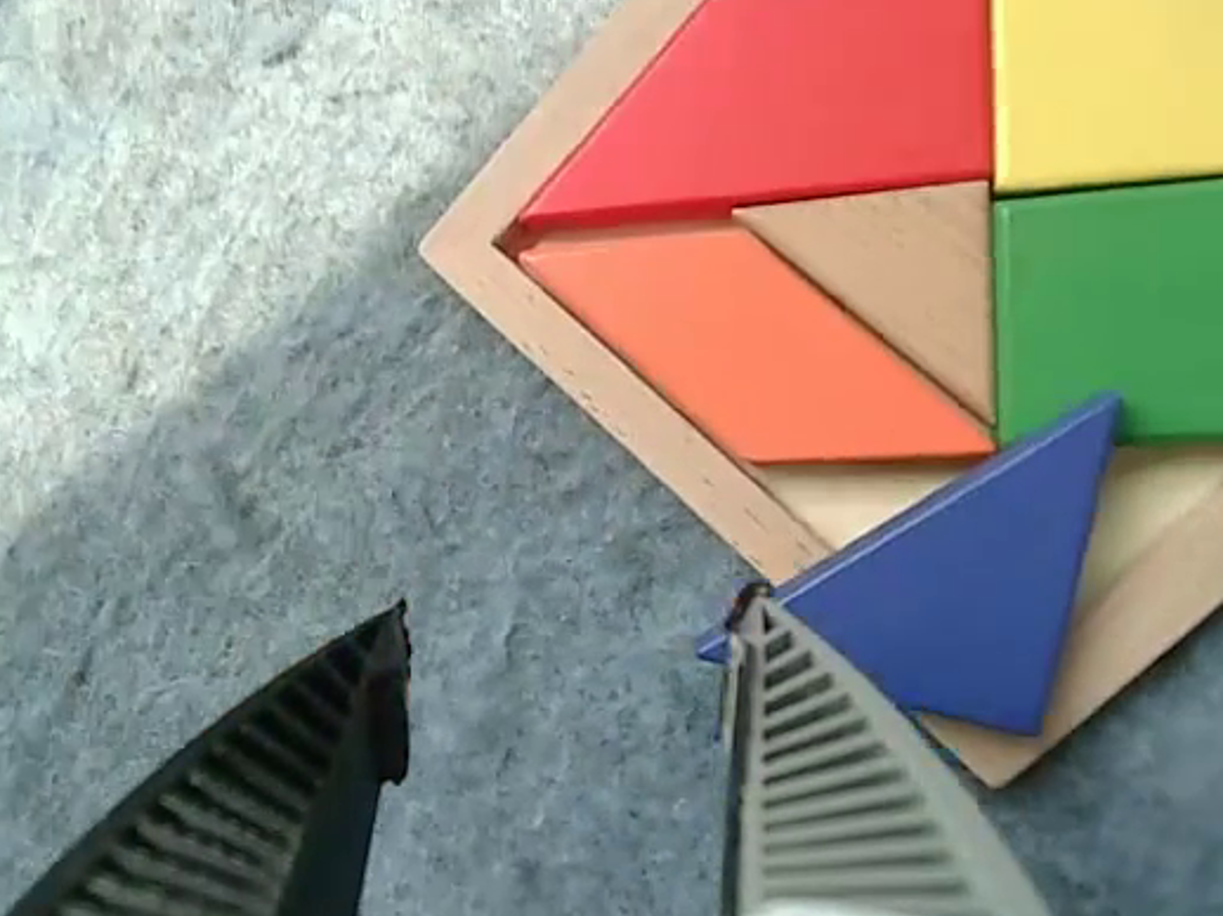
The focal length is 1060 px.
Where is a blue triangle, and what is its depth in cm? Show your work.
Location: (964, 581)
Opposite edges: (941, 490), (1055, 675)
Span in pixels = √((1055 − 941)² + (675 − 490)²) = 217 px
Actual span ≈ 2.9 cm
Distance from the camera = focal length × actual span ÷ span in pixels = 1060 × 2.9 ÷ 217 = 14.2 cm
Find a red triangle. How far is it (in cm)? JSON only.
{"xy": [799, 60], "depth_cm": 15.5}
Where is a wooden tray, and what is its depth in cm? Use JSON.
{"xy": [473, 244], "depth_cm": 17.0}
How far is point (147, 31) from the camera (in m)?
0.197
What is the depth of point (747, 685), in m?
0.108
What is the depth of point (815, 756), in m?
0.096
